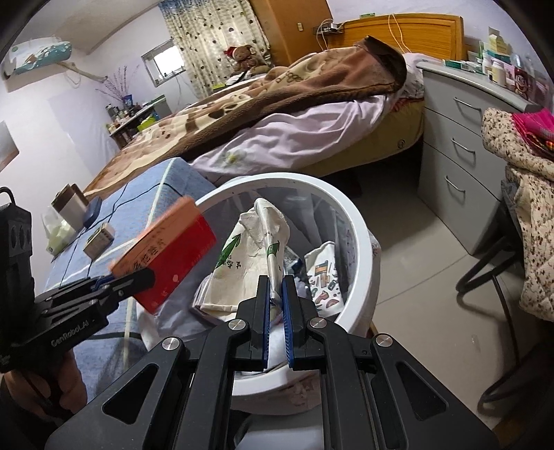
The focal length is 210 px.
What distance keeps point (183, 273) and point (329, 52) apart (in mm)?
985

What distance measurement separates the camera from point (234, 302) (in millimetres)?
151

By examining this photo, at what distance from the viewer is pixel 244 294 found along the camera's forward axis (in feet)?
0.509

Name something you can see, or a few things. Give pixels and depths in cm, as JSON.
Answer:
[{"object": "crumpled cream paper bag", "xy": [249, 242], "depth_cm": 16.9}]

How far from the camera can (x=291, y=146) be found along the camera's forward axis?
1.814 ft

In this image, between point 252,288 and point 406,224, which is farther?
point 406,224

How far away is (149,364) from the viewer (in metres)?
0.051

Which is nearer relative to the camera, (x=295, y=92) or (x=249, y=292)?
(x=249, y=292)

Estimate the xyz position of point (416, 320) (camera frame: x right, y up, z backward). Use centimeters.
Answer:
(44.1, -27.5, -49.7)

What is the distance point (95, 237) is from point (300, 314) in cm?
39.2

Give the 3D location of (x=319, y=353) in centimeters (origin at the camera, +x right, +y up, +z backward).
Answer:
(1.8, -4.5, -6.6)

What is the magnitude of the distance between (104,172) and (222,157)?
0.952m

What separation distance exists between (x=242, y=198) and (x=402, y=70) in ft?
2.172

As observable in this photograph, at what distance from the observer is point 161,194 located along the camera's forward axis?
365 millimetres

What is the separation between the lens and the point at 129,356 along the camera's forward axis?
0.154 m

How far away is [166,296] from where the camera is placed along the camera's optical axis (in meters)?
0.183

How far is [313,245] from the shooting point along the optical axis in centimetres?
29.5

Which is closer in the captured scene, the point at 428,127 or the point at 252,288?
the point at 252,288
